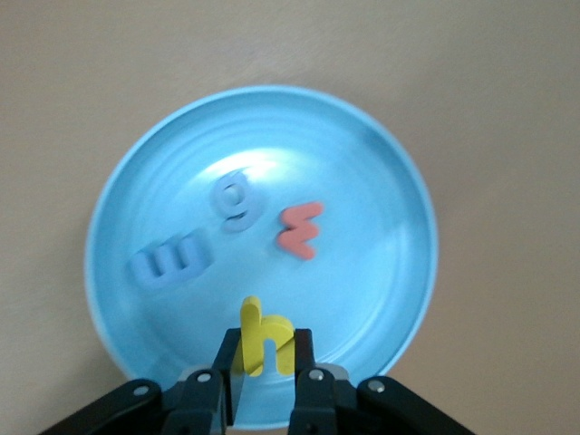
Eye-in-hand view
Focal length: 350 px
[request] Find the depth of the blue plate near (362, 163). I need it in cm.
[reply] 21.2 cm.
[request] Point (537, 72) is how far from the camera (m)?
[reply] 0.237 m.
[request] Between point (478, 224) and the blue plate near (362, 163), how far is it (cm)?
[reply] 10.0 cm.
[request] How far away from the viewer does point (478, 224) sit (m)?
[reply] 0.244 m.
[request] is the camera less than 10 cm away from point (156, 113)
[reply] No.
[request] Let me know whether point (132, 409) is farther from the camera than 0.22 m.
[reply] No.
